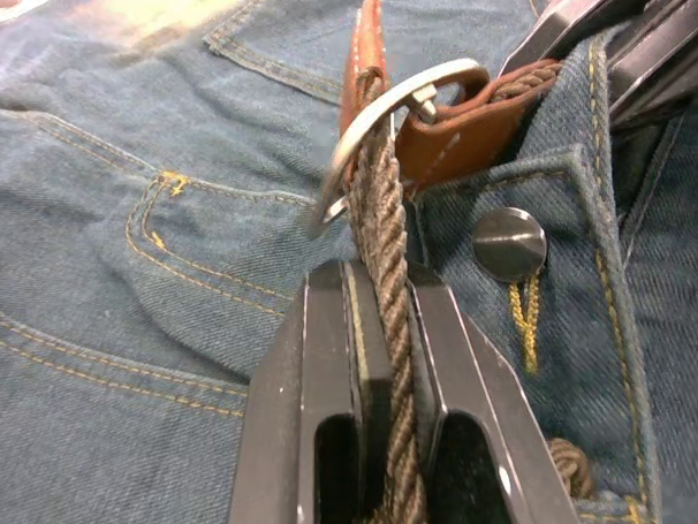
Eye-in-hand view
Tell me how far into the scene the braided belt at (381, 228) sits, measured from the camera. In inches, please. Round it. Format: JSON Answer: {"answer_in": 3}
Nearer to camera: point (256, 389), or the metal waistband button at (509, 242)? Format: JSON Answer: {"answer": "point (256, 389)"}
What's the distance from my viewpoint to the buckle at (377, 124)? In inches, please. Round it. Format: JSON Answer: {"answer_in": 3}
Estimate depth: point (42, 346). In inches, please. Round it. Format: JSON Answer: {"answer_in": 5}
Can you estimate how far the buckle at (377, 124) is from point (101, 517)? In inches, please. Round it. Format: JSON Answer: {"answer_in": 4}
Looking at this photo, is point (271, 389) farther from the camera than point (101, 517)? Format: JSON Answer: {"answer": false}
